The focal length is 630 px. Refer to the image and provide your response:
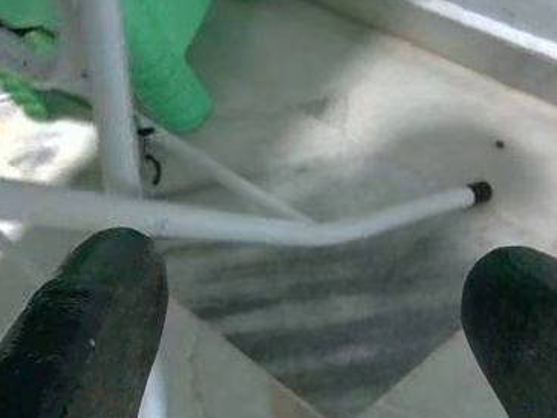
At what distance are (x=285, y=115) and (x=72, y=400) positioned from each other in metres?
0.87

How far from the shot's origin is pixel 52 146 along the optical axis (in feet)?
3.28

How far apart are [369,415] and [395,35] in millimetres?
548

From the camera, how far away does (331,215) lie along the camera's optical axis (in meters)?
0.82

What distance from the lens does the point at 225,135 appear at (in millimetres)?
923

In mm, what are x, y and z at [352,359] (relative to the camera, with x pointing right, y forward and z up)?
(86, 724, -175)

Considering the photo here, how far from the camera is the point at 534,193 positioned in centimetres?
76.8

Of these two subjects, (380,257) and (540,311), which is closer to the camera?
(540,311)

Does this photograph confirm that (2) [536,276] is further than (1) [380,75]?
No

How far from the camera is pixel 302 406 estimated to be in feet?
2.34

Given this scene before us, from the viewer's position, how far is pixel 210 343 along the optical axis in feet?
2.55

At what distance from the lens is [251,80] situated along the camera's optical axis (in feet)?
3.15

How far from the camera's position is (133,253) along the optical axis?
3.70 inches

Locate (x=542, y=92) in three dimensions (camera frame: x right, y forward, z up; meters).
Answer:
(0.345, 0.816, 0.152)

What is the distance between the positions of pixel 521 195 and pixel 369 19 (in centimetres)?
36.1

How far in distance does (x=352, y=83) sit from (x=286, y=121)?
0.11 meters

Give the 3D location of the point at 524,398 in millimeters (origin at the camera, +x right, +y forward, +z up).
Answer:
(35, 88, -27)

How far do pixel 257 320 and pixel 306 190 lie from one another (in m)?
0.19

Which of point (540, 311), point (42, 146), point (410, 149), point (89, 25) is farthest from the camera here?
point (42, 146)

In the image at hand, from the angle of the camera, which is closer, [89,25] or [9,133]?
[89,25]

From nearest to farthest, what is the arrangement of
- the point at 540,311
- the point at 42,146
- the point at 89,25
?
the point at 540,311
the point at 89,25
the point at 42,146

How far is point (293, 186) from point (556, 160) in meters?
0.34

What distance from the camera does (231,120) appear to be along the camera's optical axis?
934 mm
